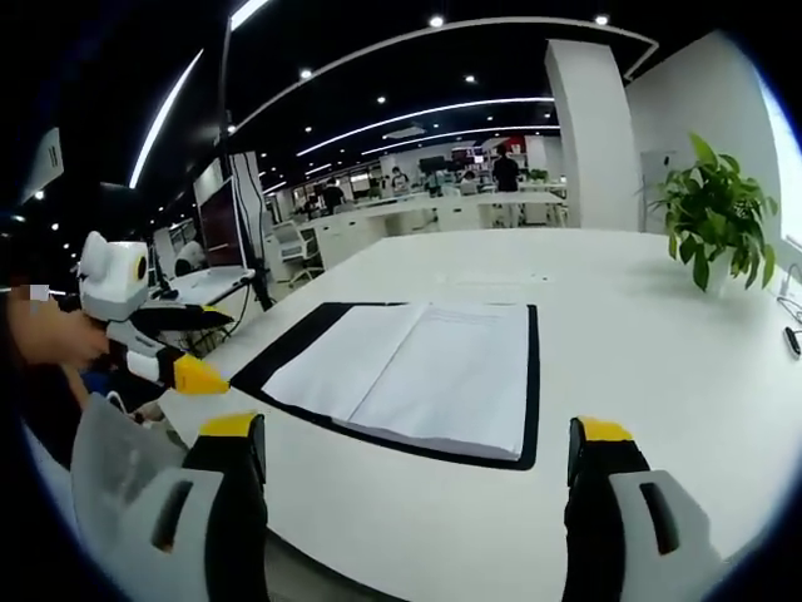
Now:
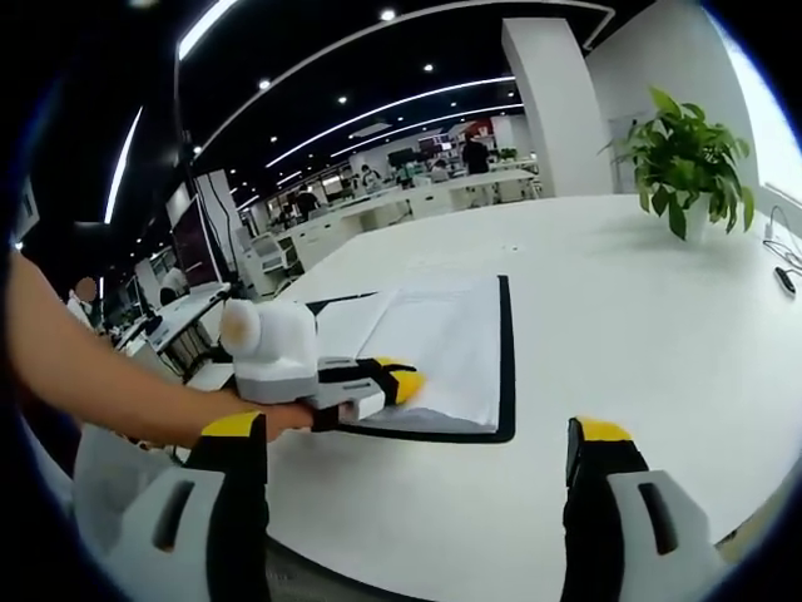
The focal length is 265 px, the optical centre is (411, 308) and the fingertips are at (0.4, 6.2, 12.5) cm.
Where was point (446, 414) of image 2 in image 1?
[472, 439]
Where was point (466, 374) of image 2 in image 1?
[493, 401]
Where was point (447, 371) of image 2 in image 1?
[475, 396]
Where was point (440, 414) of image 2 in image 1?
[465, 438]
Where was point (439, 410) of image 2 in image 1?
[464, 434]
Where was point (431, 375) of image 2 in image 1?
[458, 398]
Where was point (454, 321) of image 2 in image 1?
[482, 345]
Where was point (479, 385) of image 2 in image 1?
[506, 414]
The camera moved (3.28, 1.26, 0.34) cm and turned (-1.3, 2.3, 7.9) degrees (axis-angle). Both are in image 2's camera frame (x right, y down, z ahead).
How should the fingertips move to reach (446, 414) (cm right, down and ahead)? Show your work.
Same point in image 1: (472, 439)
Lens distortion: too large to triangulate
Estimated depth ≈ 21.9 cm
Right of the camera ≈ 3.1 cm
Down from the camera ≈ 9.4 cm
Offset = (right, down, depth) − fingertips = (3.1, 9.4, 21.9) − (0.4, 6.2, 12.5) = (2.7, 3.2, 9.4) cm
If I closed now, would that point be between the fingertips? no
